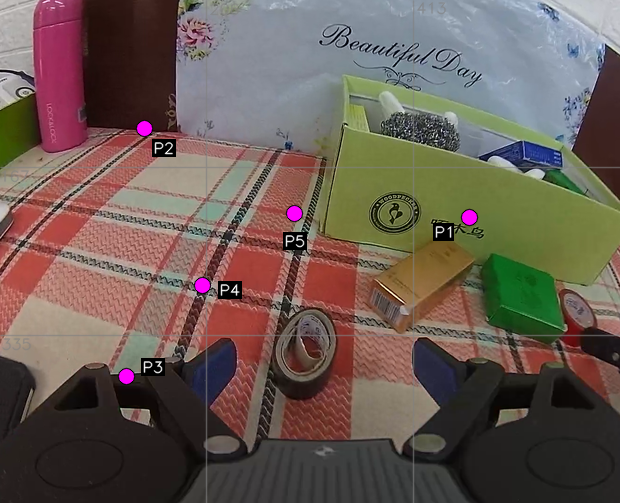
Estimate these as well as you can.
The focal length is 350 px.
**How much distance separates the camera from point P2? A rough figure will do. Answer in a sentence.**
The depth is 38 centimeters.

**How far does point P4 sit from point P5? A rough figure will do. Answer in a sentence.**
The distance is about 10 centimeters.

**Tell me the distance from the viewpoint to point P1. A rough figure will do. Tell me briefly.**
23 centimeters, roughly.

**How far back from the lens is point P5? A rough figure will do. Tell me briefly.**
Close to 27 centimeters.

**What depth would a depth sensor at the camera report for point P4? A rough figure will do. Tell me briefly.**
Estimated at 20 centimeters.

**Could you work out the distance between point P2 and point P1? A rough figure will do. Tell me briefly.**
Estimated: 37 centimeters.

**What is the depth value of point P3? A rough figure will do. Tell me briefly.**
Around 9 centimeters.

